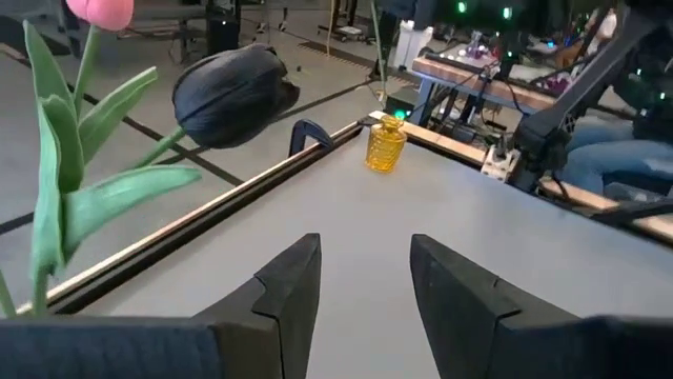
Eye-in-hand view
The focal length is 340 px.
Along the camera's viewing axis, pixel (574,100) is 23 in out.
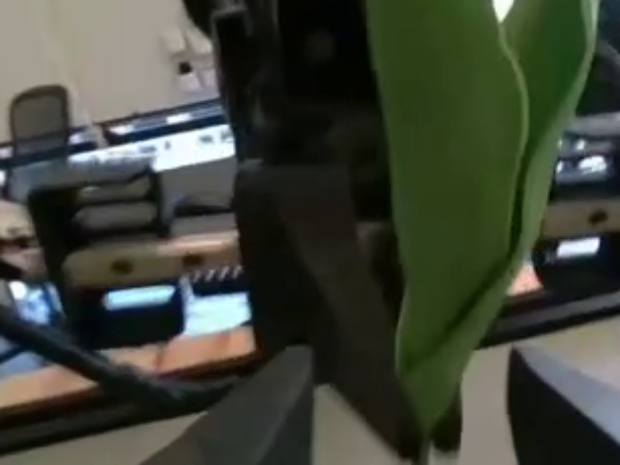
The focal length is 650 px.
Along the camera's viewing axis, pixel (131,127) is 122 in out.
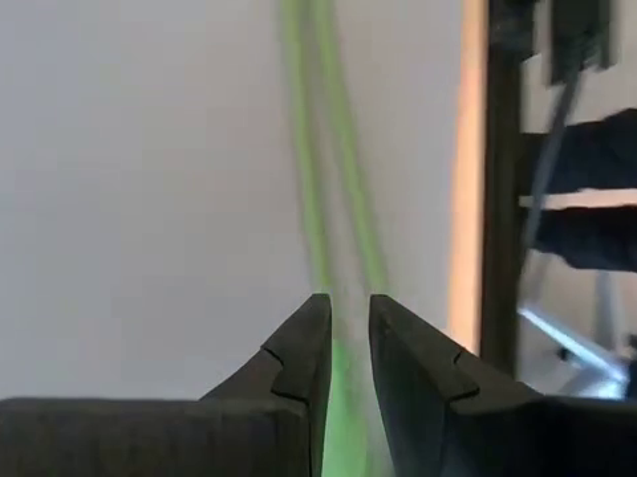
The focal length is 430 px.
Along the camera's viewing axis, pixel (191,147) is 6 in out.
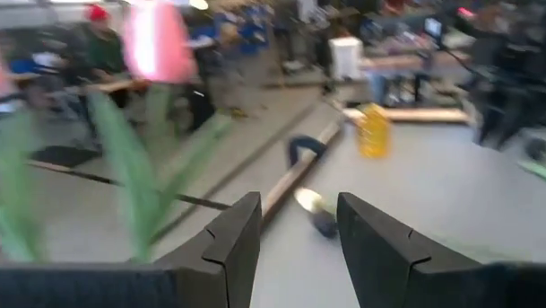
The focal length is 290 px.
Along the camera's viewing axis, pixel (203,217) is 82 in out.
